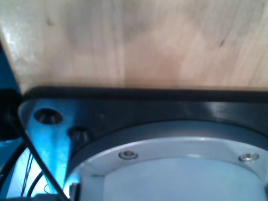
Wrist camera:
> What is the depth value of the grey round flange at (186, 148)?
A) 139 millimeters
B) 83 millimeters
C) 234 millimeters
A) 139 millimeters
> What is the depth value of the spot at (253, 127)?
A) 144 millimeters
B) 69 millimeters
A) 144 millimeters
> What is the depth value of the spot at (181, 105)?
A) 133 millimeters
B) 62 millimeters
A) 133 millimeters
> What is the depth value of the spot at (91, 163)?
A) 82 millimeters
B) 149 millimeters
B) 149 millimeters
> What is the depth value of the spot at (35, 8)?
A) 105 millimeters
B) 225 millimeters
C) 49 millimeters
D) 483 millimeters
A) 105 millimeters
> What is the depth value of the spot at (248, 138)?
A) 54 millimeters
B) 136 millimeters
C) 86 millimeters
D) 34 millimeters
B) 136 millimeters
